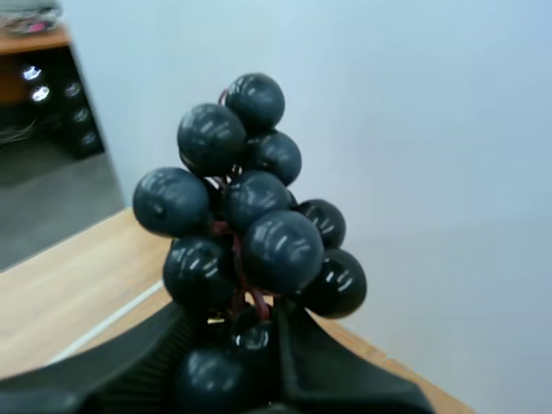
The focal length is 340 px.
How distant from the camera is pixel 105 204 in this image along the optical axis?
1815 millimetres

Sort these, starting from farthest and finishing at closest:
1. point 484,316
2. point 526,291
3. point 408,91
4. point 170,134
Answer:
point 170,134
point 484,316
point 526,291
point 408,91

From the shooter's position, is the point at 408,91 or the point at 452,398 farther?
the point at 452,398

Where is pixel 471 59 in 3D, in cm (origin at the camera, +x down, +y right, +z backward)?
(-11.6, 14.8, -25.4)

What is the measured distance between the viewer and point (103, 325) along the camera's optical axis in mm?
500

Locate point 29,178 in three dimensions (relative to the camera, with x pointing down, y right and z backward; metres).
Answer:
(-0.192, -1.475, -1.965)

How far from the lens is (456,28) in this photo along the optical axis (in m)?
0.249

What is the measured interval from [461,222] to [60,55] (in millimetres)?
2316

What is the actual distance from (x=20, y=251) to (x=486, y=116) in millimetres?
1865

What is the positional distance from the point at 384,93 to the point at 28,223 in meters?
1.927

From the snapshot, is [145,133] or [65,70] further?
[65,70]

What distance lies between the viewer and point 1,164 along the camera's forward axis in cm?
205.8

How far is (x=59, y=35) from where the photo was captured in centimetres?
191.2

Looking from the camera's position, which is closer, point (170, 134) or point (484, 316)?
point (484, 316)

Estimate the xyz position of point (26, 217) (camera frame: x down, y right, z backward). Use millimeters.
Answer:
(38, -1292, -1697)

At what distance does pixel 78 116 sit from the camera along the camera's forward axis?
2.071 meters

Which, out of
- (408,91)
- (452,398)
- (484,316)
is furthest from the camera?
(452,398)

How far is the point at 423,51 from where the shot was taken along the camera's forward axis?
0.889 feet

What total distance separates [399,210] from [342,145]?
0.309 ft

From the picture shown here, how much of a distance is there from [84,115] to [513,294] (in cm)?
238.0

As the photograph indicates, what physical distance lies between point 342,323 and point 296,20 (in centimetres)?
42.1

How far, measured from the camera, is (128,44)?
20.05 inches

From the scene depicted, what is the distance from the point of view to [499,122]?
0.263 m
